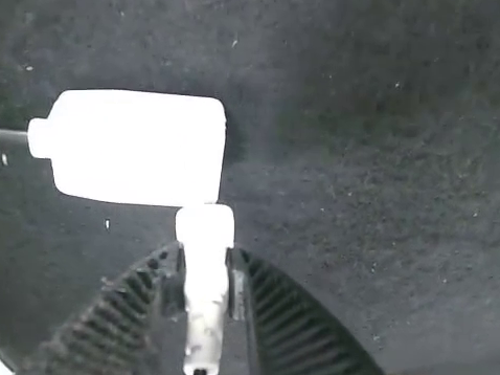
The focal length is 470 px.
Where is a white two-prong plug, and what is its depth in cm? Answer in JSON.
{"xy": [205, 290], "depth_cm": 12.8}
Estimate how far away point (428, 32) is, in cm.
13.3
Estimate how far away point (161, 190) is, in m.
0.139
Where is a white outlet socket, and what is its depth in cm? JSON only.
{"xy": [137, 148], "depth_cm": 13.3}
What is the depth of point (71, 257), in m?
0.183
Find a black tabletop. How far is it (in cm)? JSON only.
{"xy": [405, 105], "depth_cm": 14.6}
